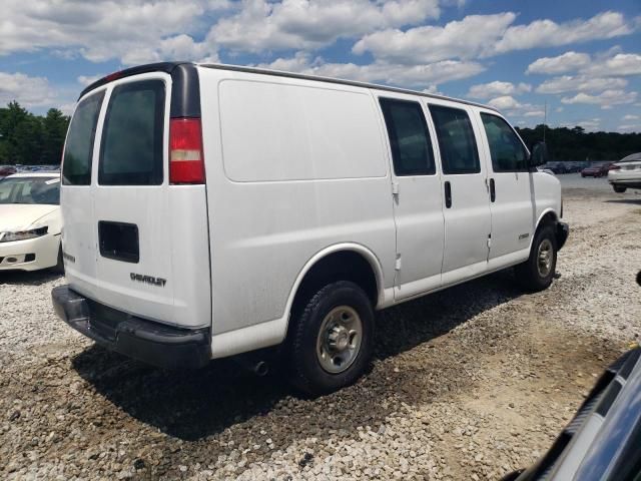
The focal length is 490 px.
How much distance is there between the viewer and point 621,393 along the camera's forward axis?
149 cm

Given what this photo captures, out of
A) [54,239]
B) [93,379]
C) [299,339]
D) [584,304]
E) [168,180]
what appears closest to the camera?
[168,180]

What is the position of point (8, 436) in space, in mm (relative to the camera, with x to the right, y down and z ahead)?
(-2037, 1278, 3219)

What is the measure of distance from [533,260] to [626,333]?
1361 millimetres

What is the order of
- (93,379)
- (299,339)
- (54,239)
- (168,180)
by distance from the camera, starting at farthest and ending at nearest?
(54,239)
(93,379)
(299,339)
(168,180)

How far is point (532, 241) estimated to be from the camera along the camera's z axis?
5.84 m

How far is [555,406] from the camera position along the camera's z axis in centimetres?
349

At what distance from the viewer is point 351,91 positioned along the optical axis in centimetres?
375

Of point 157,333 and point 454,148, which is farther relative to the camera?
point 454,148

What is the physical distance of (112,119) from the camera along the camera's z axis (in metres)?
3.29

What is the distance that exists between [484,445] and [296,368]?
129 centimetres

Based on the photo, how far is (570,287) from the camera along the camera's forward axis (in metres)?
6.35

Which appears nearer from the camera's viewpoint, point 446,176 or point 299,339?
point 299,339

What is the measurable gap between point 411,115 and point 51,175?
6830 millimetres

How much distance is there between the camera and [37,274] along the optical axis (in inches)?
300

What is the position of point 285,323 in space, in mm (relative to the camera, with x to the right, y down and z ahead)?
(-229, 547, 3262)

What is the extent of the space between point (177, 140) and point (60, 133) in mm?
84006

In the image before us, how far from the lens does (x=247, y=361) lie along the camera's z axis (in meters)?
3.25

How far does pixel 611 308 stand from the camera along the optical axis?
18.0 feet

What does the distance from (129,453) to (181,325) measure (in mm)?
892

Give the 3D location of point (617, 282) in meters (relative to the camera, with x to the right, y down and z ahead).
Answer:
(3.92, 0.55, 6.52)

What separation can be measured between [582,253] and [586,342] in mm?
4480

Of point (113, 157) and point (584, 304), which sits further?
point (584, 304)
